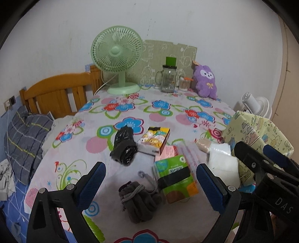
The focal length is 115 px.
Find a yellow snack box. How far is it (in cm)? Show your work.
Location: (156, 140)
Edge pixels: (142, 135), (166, 143)
Size in the image = √((166 - 142)² + (143 - 135)²) = 25 px
Physical size ≈ 5.3 cm
Depth = focal length × physical size / size in the image = 115 × 5.3 / 25 = 24.4 cm
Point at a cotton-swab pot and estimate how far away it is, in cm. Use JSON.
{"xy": [184, 84], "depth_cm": 59.5}
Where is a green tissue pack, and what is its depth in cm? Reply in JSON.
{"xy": [175, 177], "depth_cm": 16.2}
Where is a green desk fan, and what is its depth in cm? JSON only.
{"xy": [117, 58], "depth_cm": 37.3}
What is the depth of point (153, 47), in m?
0.531
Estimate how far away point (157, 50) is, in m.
0.543
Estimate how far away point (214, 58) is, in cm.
55.2
